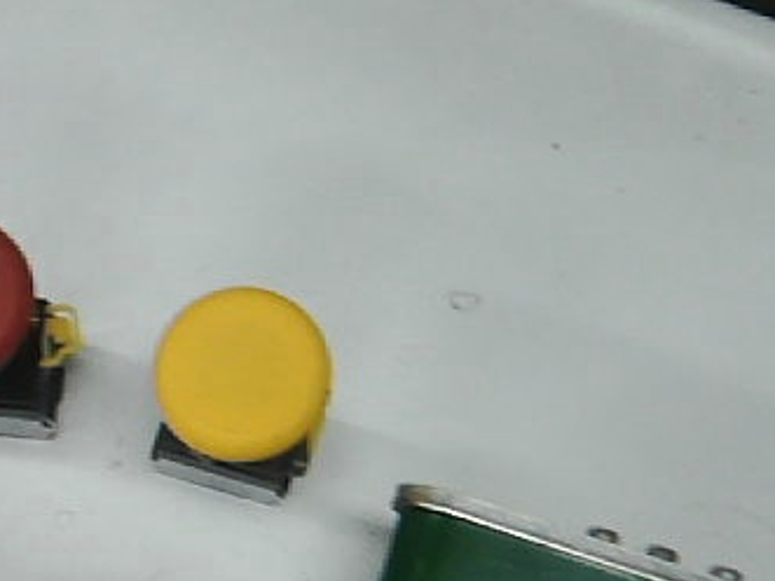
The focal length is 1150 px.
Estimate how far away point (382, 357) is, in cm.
32.3
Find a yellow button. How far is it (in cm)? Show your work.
Pixel: (244, 357)
Opposite edges: (155, 373), (331, 373)
Size in the image = 331 - 155 = 176 px
Real size ≈ 3.7 cm
Depth = focal length × real size / size in the image = 1150 × 3.7 / 176 = 24.2 cm
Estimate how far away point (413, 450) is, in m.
0.318
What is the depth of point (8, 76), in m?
0.332
